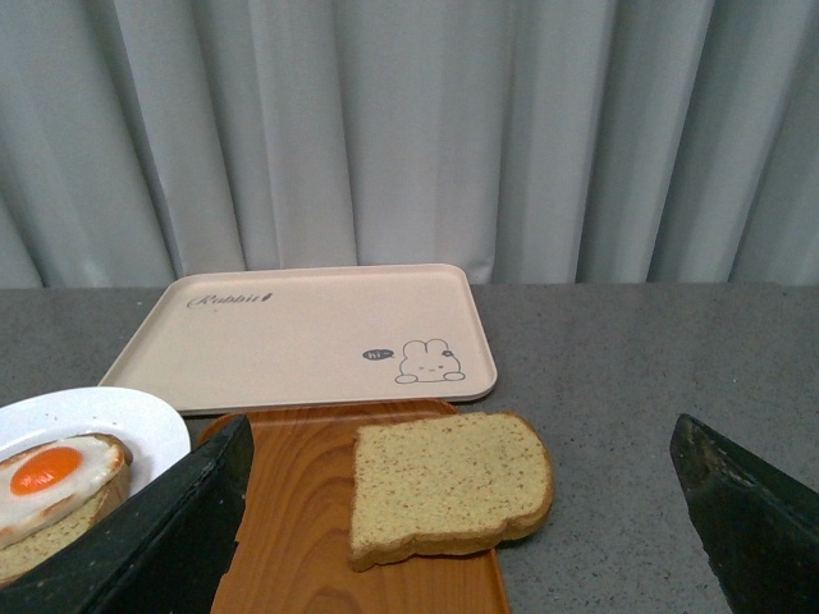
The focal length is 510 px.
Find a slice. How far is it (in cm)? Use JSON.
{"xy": [453, 485], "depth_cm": 35.4}
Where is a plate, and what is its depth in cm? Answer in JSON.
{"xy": [135, 416], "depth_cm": 42.8}
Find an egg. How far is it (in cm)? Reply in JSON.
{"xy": [46, 480], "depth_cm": 34.8}
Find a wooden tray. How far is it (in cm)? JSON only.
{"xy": [288, 568], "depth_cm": 33.2}
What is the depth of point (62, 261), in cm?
66.1
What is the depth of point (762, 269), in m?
0.675
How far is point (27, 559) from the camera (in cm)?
30.9
